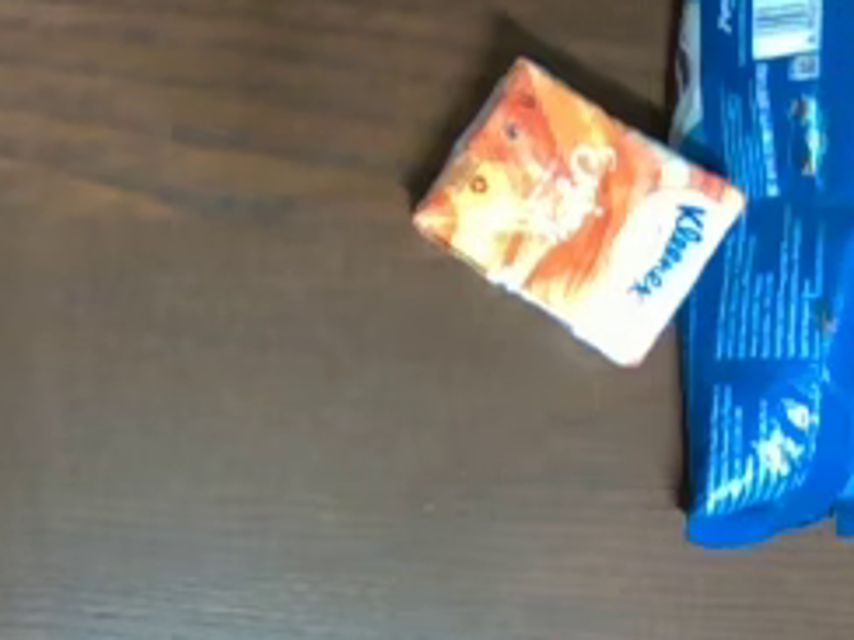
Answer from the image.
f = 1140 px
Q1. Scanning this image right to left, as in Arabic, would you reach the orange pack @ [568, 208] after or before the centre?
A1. before

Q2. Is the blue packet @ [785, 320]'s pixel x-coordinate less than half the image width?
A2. no

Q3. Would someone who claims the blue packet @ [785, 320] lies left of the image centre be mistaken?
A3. yes

